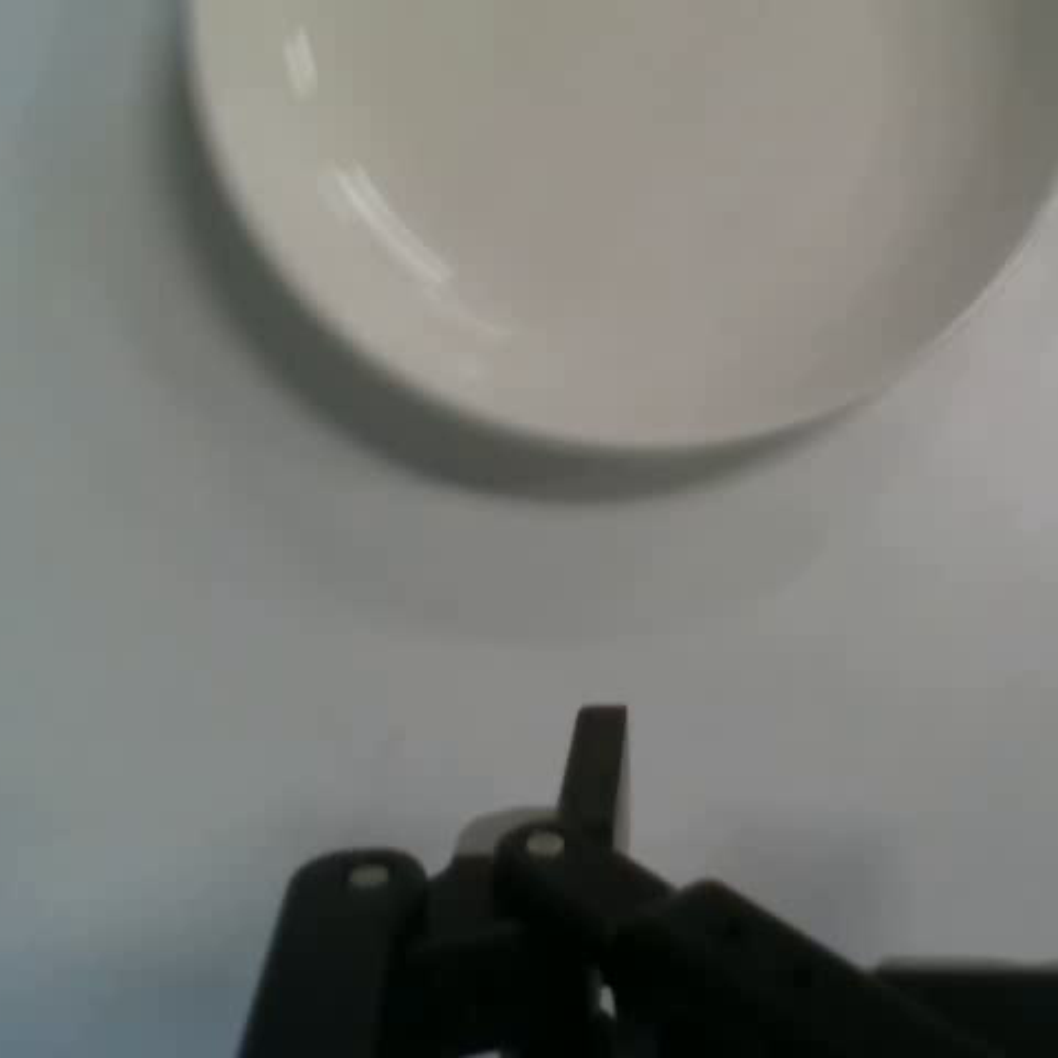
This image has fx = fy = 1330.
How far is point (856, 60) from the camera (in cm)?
29.6
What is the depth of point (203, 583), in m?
0.278
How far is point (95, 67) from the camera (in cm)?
28.8
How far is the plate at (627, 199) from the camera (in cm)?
27.7
